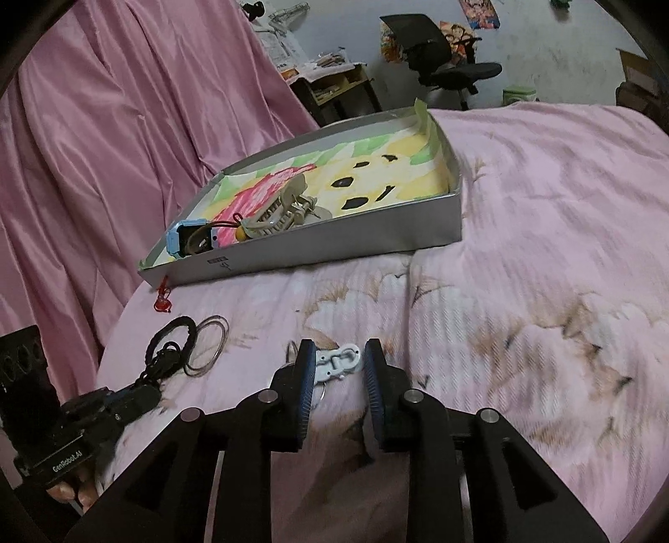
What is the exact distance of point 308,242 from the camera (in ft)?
0.520

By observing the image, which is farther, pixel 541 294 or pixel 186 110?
pixel 186 110

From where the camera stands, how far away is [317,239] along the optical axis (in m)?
0.155

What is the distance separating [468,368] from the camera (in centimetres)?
8.5

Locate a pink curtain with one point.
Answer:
(105,146)

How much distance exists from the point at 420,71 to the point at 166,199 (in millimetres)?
1518

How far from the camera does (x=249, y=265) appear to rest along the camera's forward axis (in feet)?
0.617

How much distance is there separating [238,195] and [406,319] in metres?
0.323

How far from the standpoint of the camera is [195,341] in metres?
0.158

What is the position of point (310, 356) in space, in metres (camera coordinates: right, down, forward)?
(-0.011, 0.031, 0.104)

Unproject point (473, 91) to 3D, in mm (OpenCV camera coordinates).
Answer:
(833, -1155, 1063)

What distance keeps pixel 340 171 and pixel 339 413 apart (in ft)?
0.781

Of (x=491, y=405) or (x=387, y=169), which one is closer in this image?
(x=491, y=405)

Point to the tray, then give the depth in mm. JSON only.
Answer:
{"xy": [335, 250], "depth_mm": 161}

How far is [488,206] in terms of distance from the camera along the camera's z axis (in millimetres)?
153

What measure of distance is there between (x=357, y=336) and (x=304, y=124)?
0.948 metres

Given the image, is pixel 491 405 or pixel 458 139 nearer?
pixel 491 405

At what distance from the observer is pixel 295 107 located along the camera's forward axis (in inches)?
30.92

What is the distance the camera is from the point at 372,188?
214mm
